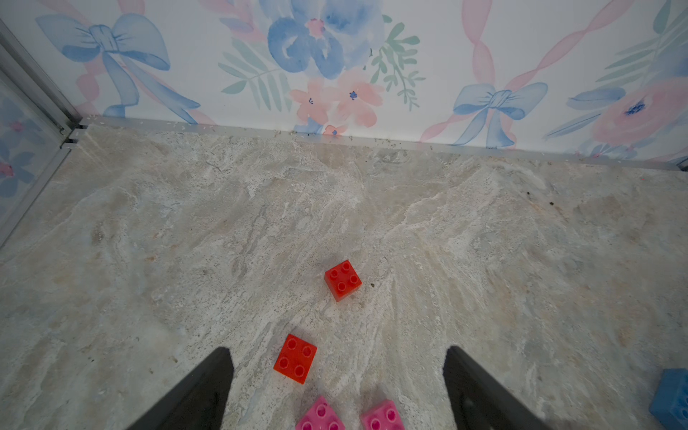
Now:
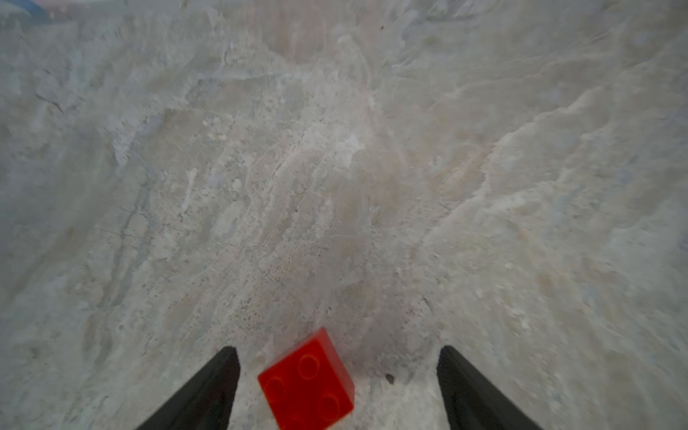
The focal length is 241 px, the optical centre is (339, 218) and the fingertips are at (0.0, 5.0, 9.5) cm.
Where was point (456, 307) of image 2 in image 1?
[396, 260]
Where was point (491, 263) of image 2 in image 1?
[408, 246]
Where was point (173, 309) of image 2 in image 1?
[278, 256]
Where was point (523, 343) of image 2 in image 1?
[420, 274]
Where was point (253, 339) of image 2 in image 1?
[315, 269]
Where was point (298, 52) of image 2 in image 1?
[332, 164]
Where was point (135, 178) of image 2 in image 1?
[259, 202]
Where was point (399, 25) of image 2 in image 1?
[372, 161]
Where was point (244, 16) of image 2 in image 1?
[309, 147]
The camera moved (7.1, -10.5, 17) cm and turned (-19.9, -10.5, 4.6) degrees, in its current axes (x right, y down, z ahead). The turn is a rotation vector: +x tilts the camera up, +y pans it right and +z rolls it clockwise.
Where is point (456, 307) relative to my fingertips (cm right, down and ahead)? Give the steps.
In image 1: (396, 260)
Lens distortion: small
Corrected for the turn = (396, 260) rotated by (19.9, 10.5, -4.6) degrees = (446, 168)
Disparity in y = 168 - 307 = -139 px
Pixels from centre = 168 - 218 = -50 px
Depth = (focal length * move down - pixels from centre * move ahead) / disparity = (241 * (-10.5) - (-50) * 17) / (-139) = (-2530.5 - (-850)) / (-139) = -1680.5 / (-139) = 12.1 cm
Right of the camera ≈ 5.9 cm
Down from the camera ≈ 4.2 cm
From the fingertips = (right, down, depth) - fingertips = (5.9, 4.2, 12.1) - (0.0, 5.0, 9.5) = (5.9, -0.8, 2.6) cm
Between the fingers? no
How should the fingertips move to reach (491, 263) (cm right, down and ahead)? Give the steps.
In image 1: (408, 246)
Lens distortion: small
Corrected for the turn = (408, 246) rotated by (19.9, 10.5, -4.6) degrees = (461, 152)
Disparity in y = 152 - 263 = -111 px
Pixels from centre = 152 - 218 = -66 px
Depth = (focal length * move down - pixels from centre * move ahead) / disparity = (241 * (-10.5) - (-66) * 17) / (-111) = (-2530.5 - (-1122)) / (-111) = -1408.5 / (-111) = 12.7 cm
Right of the camera ≈ 8.1 cm
Down from the camera ≈ 2.2 cm
From the fingertips = (right, down, depth) - fingertips = (8.1, 2.2, 12.7) - (0.0, 5.0, 9.5) = (8.1, -2.8, 3.2) cm
Between the fingers? no
